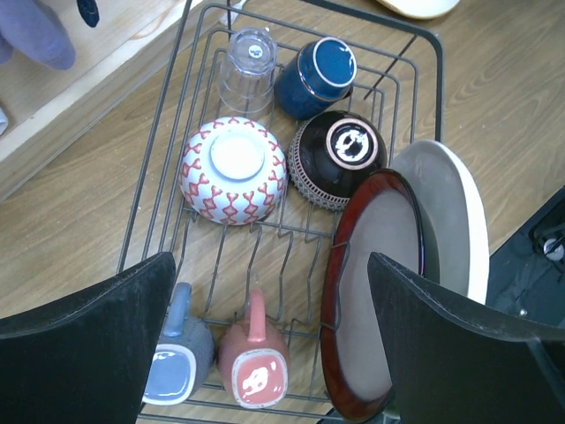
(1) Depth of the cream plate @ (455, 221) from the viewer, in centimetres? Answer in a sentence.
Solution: The distance between the lens and the cream plate @ (455, 221) is 20.5 cm.
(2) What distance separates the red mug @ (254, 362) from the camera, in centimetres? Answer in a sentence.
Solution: The depth of the red mug @ (254, 362) is 26.2 cm.
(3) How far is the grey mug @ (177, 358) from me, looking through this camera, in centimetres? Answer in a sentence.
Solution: The camera sees the grey mug @ (177, 358) at a depth of 25.5 cm.
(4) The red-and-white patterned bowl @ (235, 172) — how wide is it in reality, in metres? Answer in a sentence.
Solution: The width of the red-and-white patterned bowl @ (235, 172) is 0.104 m.
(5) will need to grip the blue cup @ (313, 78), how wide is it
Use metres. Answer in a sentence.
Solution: The true width of the blue cup @ (313, 78) is 0.060 m.
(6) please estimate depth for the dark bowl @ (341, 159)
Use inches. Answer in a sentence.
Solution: The dark bowl @ (341, 159) appears at a camera distance of 13.2 in.
